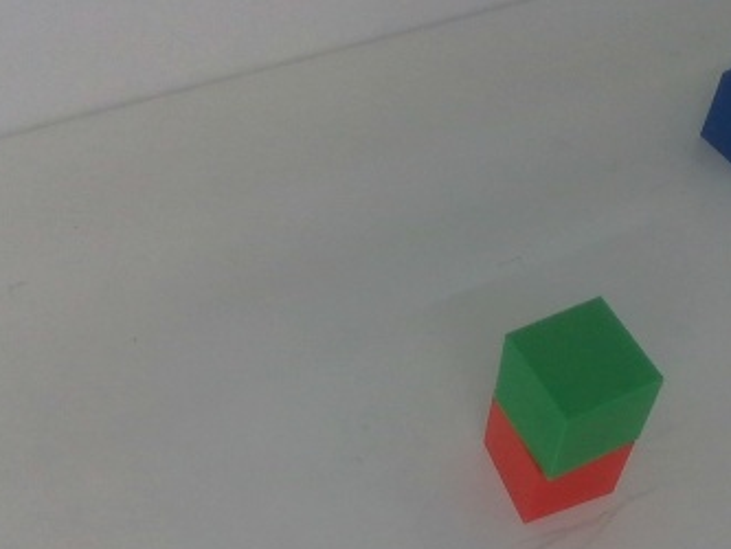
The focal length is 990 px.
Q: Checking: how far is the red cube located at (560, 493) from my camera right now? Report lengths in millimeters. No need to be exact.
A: 475mm or so.
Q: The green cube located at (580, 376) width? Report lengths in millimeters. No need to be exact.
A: Something like 67mm.
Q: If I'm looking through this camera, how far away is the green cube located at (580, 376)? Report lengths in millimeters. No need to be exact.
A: Around 407mm.
